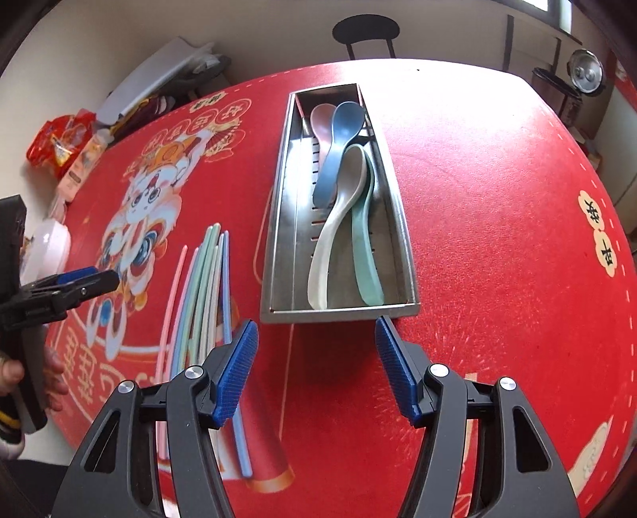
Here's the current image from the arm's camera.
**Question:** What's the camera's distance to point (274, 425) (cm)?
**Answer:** 15.4 cm

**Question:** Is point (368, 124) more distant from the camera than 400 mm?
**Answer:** Nope

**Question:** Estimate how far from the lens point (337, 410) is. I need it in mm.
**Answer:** 150 mm

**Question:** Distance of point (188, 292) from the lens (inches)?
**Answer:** 8.4 in

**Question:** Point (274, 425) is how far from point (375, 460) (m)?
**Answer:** 0.079 m

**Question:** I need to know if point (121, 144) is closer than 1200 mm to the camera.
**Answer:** Yep

